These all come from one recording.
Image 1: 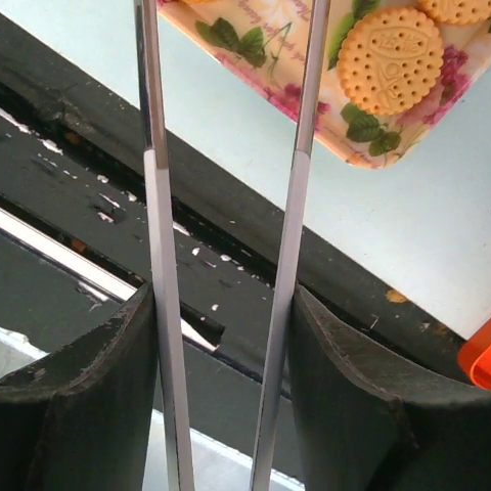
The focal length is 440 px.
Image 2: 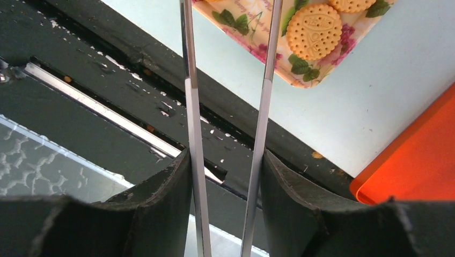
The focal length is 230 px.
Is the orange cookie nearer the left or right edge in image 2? right
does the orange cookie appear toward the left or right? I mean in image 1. right
